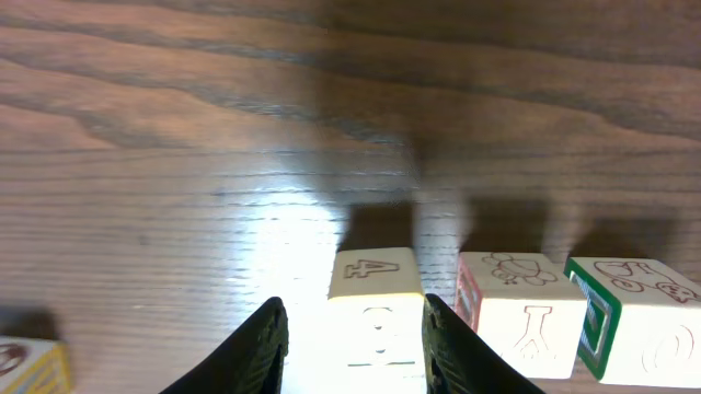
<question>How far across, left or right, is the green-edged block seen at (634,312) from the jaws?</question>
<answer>right 8.3 cm</answer>
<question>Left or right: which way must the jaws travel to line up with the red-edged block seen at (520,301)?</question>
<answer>right</answer>
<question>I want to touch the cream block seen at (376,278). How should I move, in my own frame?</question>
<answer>right 0.9 cm; up 0.0 cm; forward 2.0 cm</answer>
